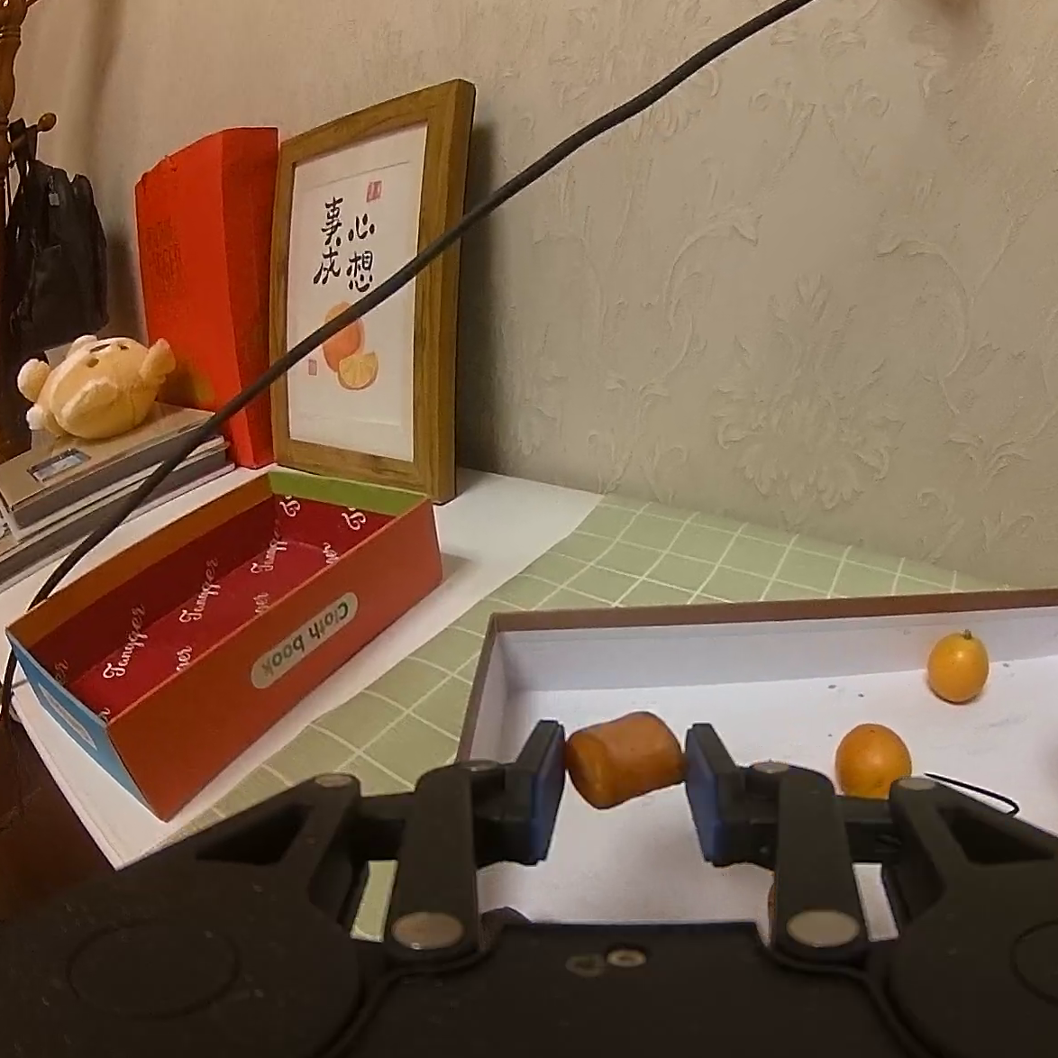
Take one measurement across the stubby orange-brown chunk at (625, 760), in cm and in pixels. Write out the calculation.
True span: about 1.8 cm
Endpoints: (611, 720), (638, 796)
Apparent span = sqrt((638 - 611)^2 + (796 - 720)^2) = 81 px
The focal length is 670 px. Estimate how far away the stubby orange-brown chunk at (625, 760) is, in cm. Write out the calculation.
Depth = focal length * true span / apparent span = 670 * 1.8 / 81 = 14.9 cm
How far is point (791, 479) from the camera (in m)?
0.48
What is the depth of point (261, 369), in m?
0.60
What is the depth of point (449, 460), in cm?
52.3
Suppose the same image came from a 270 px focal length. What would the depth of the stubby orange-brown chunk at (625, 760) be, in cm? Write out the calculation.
Depth = focal length * true span / apparent span = 270 * 1.8 / 81 = 6.0 cm
